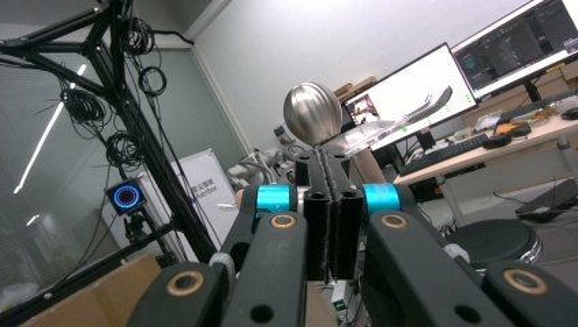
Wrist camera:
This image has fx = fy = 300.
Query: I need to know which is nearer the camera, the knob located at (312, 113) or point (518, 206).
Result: The knob located at (312, 113)
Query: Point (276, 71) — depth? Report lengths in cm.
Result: 347.2 cm
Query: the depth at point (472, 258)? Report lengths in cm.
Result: 99.0 cm
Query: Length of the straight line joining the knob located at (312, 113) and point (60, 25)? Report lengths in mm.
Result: 1599 mm
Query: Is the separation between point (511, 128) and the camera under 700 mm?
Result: No
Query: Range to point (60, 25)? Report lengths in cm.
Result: 126.6 cm
